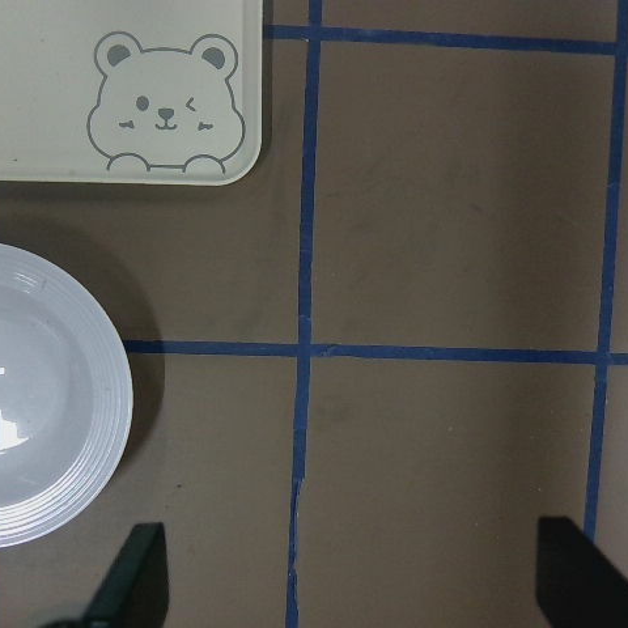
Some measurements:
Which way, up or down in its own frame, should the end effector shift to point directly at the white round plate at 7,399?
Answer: down
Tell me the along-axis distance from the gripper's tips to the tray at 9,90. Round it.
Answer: 31 cm
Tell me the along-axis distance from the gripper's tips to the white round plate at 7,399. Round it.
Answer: 30 cm
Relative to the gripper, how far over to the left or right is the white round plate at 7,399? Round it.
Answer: left: 24 cm
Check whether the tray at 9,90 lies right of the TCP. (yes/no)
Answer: no
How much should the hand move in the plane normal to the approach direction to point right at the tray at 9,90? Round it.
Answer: left: 23 cm; up: 19 cm
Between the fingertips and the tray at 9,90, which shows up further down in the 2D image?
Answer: the fingertips
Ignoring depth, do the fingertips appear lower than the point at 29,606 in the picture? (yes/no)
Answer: no
